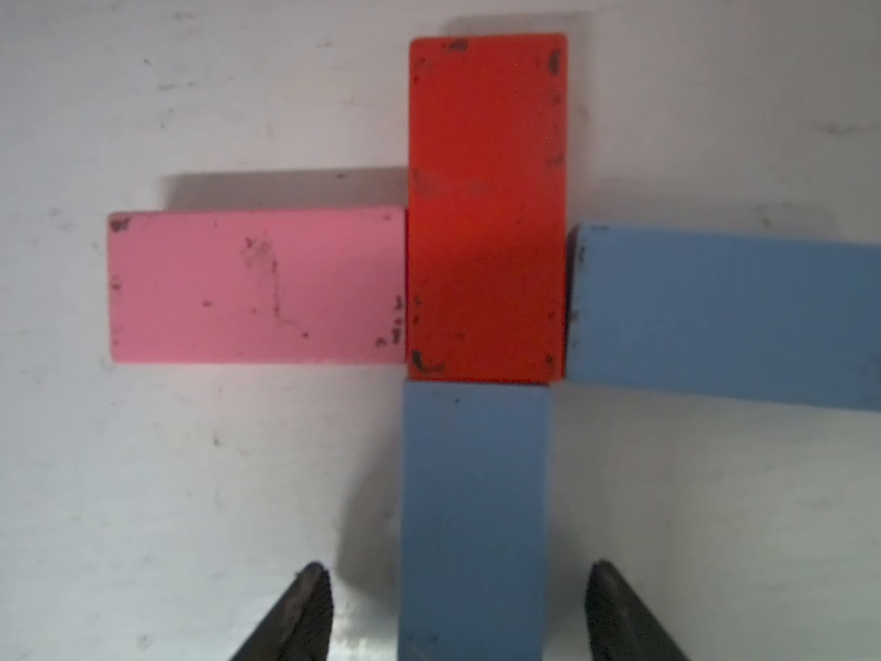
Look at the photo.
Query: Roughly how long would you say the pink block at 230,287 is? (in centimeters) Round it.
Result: About 6 cm.
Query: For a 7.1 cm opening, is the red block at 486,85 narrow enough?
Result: Yes.
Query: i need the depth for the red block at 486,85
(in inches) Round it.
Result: About 3 in.
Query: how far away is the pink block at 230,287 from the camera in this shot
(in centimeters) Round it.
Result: About 9 cm.
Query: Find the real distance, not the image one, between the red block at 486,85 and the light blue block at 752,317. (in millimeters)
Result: About 62 mm.
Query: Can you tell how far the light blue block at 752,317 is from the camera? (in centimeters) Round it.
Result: About 8 cm.
